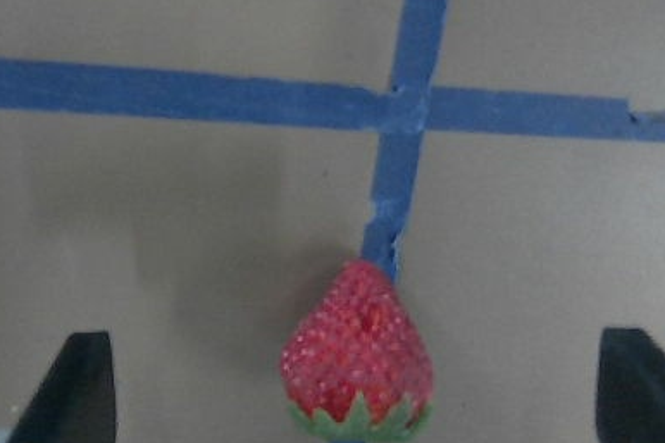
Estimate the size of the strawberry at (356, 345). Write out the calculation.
Physical span ≈ 3.6 cm
Edges: (356, 261), (356, 440)
Span in the image = 440 − 261 = 179 px
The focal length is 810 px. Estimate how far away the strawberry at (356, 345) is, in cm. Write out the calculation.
Depth = focal length × physical span ÷ span in the image = 810 × 3.6 ÷ 179 = 16.3 cm
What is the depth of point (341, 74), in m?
0.165
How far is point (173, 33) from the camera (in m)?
0.154
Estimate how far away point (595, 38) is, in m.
0.176
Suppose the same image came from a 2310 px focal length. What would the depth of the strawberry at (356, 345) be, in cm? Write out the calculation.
Depth = focal length × physical span ÷ span in the image = 2310 × 3.6 ÷ 179 = 46.5 cm
